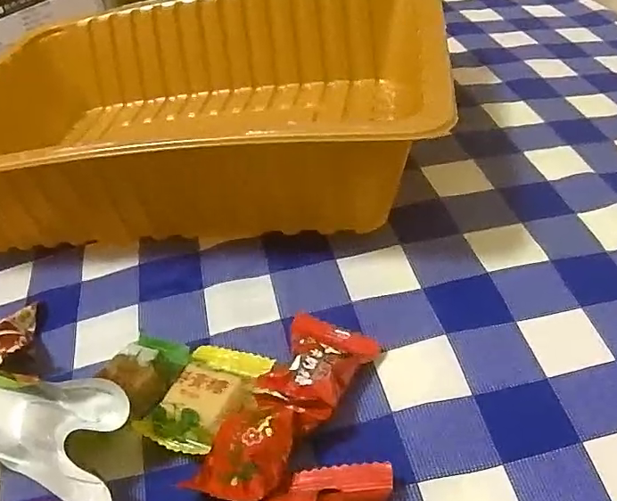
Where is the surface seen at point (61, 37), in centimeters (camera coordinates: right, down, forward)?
(-16.7, -15.6, 42.9)

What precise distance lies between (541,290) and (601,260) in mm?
35

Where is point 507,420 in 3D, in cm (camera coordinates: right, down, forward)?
(6.4, 5.2, 20.2)

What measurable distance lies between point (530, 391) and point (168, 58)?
32.3 centimetres

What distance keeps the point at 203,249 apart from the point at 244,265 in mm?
25

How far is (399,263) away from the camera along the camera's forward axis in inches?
10.66

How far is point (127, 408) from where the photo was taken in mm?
192

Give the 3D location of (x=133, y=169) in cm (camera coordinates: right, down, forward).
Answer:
(-7.1, -3.5, 26.7)

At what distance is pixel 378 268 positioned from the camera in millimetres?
269

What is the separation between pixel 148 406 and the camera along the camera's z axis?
0.705 ft

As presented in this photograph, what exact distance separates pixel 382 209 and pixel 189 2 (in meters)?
0.221

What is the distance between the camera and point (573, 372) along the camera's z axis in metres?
0.215

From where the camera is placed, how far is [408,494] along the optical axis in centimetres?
18.5

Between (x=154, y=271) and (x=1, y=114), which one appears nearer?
(x=154, y=271)

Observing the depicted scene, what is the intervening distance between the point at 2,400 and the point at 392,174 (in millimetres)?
166

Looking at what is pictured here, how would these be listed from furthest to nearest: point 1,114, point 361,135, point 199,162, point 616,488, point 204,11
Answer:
point 204,11
point 1,114
point 199,162
point 361,135
point 616,488

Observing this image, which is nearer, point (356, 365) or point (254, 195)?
point (356, 365)

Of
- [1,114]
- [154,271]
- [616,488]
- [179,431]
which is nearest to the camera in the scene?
[616,488]

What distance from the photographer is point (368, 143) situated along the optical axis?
24.5 cm

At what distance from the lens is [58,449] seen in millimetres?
191

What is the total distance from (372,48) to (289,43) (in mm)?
51

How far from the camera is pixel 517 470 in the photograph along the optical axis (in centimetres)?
18.7

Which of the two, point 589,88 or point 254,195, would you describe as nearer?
point 254,195
